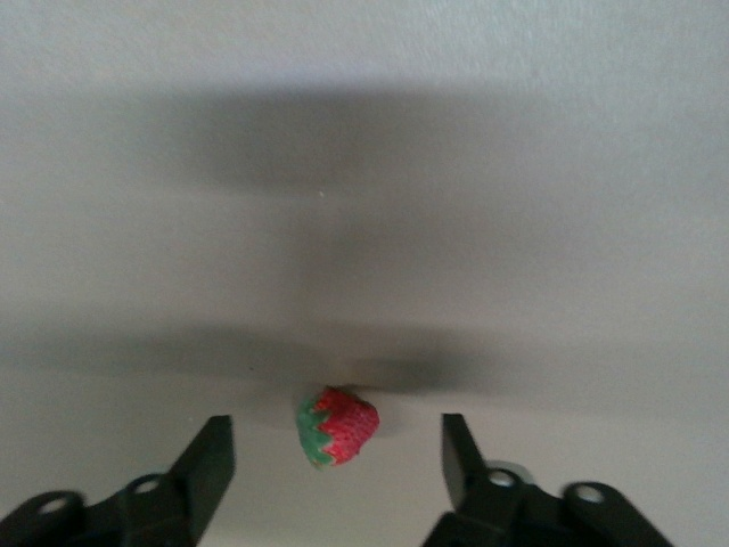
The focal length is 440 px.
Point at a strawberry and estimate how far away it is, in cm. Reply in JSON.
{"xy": [335, 422], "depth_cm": 18.4}
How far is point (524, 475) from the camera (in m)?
0.199
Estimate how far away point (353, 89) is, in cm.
14.8
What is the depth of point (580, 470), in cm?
20.4
